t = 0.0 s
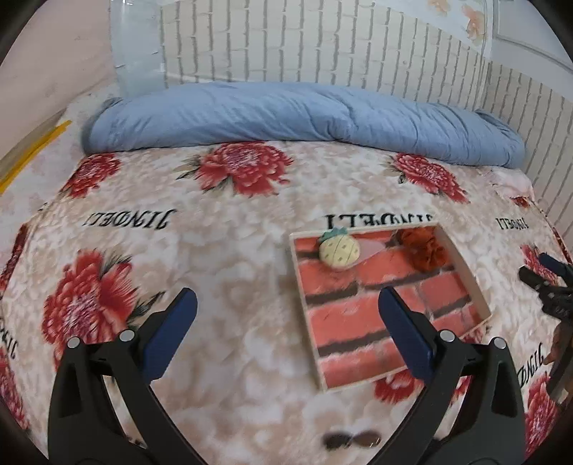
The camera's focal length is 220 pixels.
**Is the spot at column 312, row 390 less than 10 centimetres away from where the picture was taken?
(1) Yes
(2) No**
2

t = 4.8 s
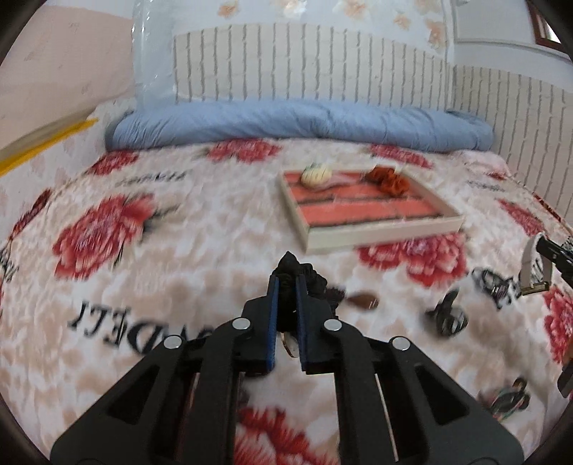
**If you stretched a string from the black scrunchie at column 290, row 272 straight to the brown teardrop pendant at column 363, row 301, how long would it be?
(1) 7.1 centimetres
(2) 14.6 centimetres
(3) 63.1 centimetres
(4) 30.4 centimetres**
2

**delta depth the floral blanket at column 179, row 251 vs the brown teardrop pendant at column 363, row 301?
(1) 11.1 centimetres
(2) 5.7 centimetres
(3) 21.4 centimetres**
2

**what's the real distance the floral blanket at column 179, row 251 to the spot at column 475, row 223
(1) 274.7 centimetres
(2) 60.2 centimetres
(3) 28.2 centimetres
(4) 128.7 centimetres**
2

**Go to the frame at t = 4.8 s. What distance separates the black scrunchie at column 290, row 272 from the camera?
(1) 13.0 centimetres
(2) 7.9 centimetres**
1

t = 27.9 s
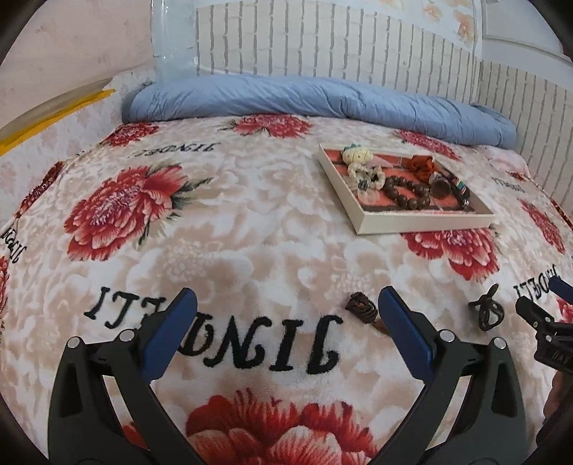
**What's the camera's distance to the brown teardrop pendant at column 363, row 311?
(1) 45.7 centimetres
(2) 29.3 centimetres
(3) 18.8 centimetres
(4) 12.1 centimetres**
3

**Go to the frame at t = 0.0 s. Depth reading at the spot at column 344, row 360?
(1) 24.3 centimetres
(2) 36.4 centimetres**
1

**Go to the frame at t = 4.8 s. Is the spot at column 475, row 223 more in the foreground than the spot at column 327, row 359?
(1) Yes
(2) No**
2

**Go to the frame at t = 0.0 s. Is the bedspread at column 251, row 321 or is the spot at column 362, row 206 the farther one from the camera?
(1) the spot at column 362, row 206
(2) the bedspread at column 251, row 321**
1

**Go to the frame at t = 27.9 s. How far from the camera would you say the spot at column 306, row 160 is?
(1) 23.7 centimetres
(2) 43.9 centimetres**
2

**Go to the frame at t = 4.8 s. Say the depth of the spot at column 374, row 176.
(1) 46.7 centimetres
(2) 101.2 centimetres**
1

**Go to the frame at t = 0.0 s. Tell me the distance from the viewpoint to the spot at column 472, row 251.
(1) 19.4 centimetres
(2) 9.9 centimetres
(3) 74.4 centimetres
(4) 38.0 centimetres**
4

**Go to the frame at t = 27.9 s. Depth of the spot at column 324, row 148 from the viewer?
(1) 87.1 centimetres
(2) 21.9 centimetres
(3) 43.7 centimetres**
3

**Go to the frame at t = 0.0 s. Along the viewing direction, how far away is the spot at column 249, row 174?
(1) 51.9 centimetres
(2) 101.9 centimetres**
1

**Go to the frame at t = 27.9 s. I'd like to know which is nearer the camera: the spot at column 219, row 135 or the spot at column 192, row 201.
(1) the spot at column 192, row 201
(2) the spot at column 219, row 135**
1

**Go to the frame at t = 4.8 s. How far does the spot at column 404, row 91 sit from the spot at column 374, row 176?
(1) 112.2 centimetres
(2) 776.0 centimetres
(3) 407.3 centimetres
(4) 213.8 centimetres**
1

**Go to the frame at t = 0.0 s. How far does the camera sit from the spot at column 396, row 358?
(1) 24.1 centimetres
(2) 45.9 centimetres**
1

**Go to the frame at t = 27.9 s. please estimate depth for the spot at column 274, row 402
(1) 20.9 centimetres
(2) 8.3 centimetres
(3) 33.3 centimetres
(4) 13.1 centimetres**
4

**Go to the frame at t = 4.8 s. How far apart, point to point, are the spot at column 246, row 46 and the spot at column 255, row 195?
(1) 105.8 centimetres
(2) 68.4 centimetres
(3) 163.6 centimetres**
1

